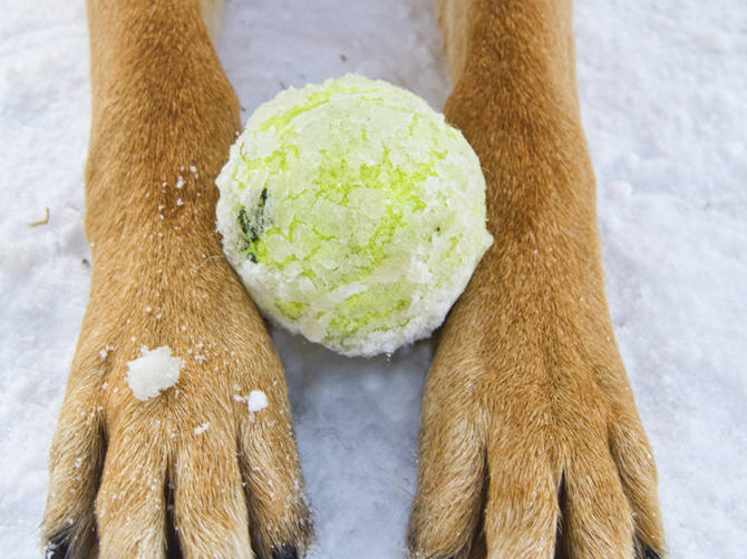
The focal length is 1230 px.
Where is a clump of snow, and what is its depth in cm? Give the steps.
Pixel: (153, 372)
Endpoints: (132, 390), (176, 356)
Size in the image = √((176 - 132)² + (390 - 356)²) = 56 px
Physical size ≈ 1.4 cm
Distance from the camera = focal length × physical size / size in the image = 1230 × 1.4 / 56 = 30.8 cm
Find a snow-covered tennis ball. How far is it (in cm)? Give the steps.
Pixel: (352, 213)
Endpoints: (277, 95), (430, 331)
Size in the image = √((430 - 277)² + (331 - 95)²) = 281 px
Physical size ≈ 7.0 cm
Distance from the camera = focal length × physical size / size in the image = 1230 × 7.0 / 281 = 30.6 cm
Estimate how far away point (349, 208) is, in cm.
29.6
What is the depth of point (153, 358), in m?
0.304
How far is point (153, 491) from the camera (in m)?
0.292
